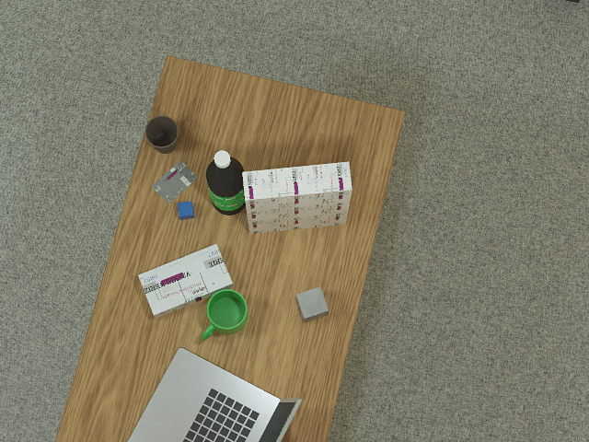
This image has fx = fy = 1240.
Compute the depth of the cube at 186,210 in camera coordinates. 2.60 m.
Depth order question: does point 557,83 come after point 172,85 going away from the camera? Yes.
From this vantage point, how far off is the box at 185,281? 2.56 m.
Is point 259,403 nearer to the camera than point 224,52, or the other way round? Point 259,403.
